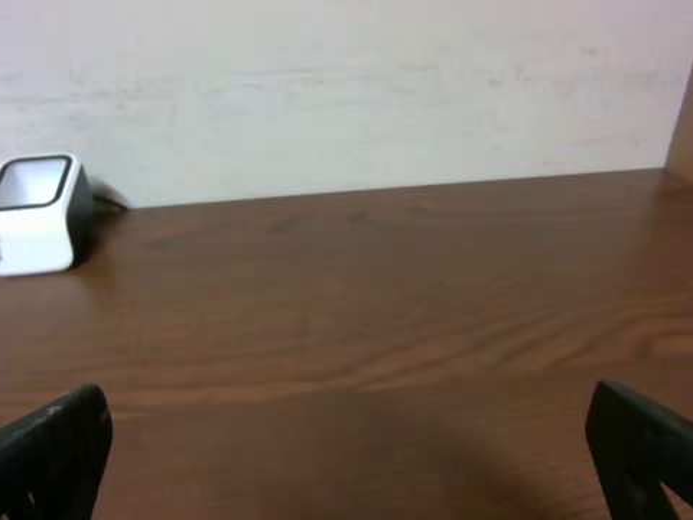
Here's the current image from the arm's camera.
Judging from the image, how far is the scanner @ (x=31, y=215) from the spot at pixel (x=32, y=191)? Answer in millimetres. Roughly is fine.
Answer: 42mm
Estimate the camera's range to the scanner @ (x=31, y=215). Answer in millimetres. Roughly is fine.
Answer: 437mm
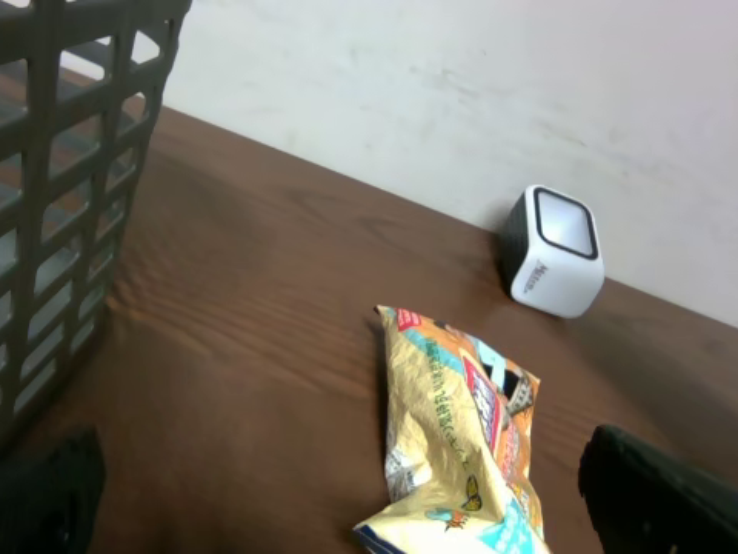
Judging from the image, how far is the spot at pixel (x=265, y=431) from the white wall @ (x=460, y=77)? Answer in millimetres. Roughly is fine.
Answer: 434mm
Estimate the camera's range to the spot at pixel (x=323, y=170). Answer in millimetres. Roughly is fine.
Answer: 602mm
